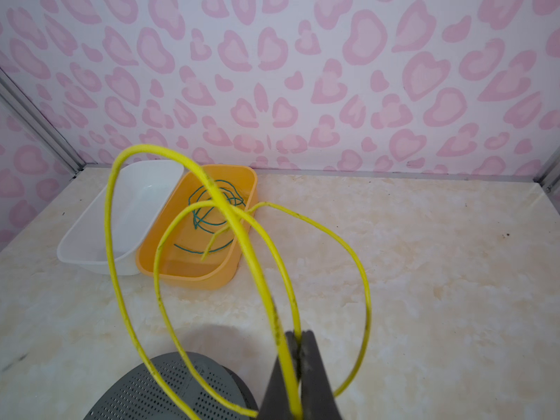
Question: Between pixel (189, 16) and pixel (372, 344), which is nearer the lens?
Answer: pixel (372, 344)

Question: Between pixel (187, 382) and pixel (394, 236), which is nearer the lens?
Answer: pixel (187, 382)

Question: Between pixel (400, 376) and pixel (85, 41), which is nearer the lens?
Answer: pixel (400, 376)

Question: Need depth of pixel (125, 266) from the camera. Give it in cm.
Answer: 41.4 cm

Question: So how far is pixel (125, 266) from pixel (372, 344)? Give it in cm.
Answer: 40.9 cm

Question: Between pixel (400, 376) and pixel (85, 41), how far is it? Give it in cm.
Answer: 76.2 cm

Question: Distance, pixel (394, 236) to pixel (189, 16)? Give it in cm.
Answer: 50.9 cm

